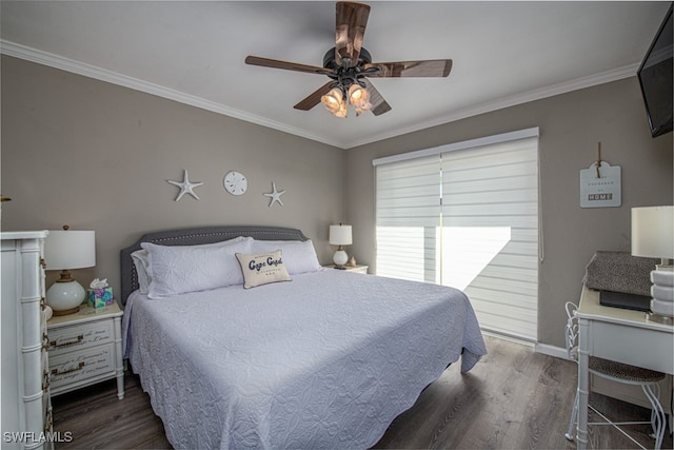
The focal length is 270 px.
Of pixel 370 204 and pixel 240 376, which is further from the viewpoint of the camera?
pixel 370 204

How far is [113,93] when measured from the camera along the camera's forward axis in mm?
2365

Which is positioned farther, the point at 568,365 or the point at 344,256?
the point at 344,256

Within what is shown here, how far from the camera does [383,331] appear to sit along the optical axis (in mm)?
1458

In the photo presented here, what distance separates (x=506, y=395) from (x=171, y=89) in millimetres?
3839

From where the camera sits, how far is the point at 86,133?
2250mm

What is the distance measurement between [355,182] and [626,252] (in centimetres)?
308

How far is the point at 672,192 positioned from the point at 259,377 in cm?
315

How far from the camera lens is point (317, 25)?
68.6 inches

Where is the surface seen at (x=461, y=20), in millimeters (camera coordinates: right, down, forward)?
(779, -1276, 1712)

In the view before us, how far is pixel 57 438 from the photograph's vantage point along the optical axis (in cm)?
160

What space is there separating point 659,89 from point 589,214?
1.15 m

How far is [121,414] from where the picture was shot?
1.82 meters

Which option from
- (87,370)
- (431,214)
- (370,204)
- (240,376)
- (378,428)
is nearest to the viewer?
(240,376)

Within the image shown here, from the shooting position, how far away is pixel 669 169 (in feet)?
6.89

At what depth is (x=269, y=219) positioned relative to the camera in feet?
11.4

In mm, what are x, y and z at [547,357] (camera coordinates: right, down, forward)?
(1964, 1240, 2562)

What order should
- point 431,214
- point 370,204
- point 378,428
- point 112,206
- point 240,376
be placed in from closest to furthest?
point 240,376
point 378,428
point 112,206
point 431,214
point 370,204

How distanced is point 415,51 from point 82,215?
2.90m

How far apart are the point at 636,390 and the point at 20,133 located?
4.78m

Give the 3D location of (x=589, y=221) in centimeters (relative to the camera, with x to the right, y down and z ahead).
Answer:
(223, -3, 242)

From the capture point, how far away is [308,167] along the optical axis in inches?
154

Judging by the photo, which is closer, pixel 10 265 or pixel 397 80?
pixel 10 265
